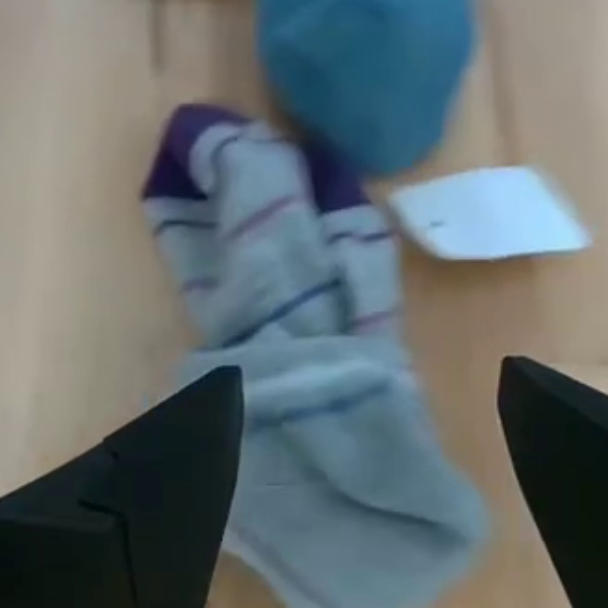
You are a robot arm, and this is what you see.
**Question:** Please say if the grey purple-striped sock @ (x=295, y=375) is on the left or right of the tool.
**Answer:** Left

